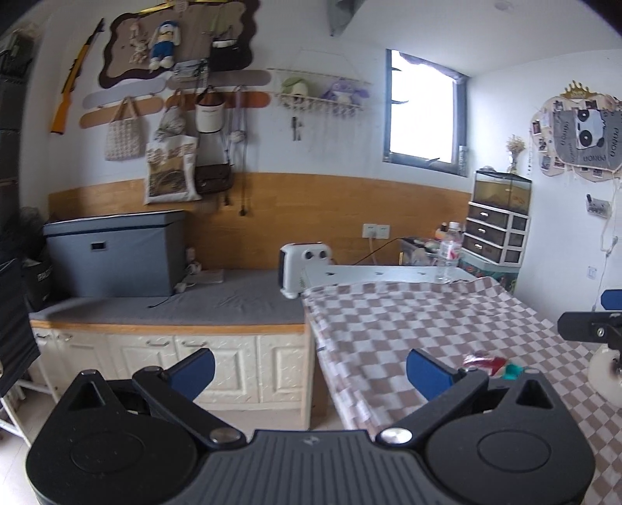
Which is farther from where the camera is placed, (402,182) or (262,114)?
(402,182)

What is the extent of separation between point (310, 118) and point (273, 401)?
1523 mm

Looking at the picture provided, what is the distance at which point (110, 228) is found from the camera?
1.095m

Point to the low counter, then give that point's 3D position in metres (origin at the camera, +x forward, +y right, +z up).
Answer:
(175,307), at (1.172, -0.595, -0.106)

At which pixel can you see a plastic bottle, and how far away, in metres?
[448, 256], 0.901 metres

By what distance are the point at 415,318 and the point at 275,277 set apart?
0.986 metres

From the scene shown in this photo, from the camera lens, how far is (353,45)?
1.307 m

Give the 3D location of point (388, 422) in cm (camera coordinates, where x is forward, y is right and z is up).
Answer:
(37.1, 11.1, -20.0)

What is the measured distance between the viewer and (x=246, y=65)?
4.136ft

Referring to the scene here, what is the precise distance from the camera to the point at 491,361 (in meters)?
0.464

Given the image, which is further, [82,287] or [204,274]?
[204,274]

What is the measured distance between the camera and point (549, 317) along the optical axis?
1135mm

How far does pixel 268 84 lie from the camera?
1.326 m

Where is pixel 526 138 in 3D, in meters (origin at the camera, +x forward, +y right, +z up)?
(1.155, 1.234, 0.832)

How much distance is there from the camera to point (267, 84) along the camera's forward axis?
1326 mm

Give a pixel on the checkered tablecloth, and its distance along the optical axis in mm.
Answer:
(408, 323), 689 mm

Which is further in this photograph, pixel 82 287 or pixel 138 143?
pixel 138 143

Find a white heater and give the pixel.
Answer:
[305, 264]

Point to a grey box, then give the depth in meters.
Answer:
(117,255), 1.139 meters

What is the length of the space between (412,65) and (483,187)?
0.980 meters

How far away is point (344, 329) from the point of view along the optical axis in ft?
2.120

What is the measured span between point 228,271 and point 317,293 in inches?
36.25
